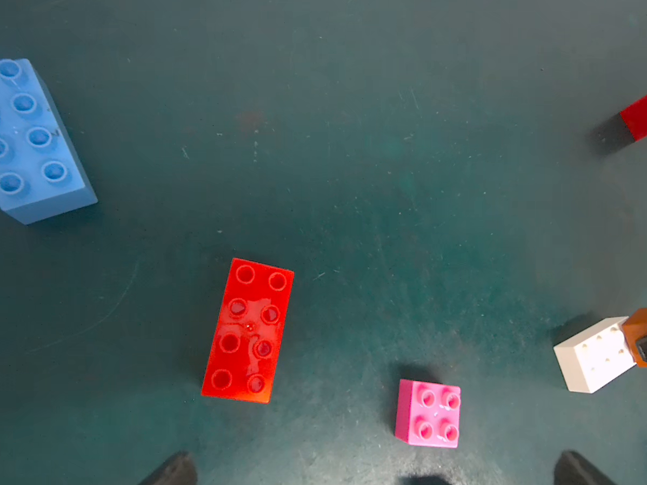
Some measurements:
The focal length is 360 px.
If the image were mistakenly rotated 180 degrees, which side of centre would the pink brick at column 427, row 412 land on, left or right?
left
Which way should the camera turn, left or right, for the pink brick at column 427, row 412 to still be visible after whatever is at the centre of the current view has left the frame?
right
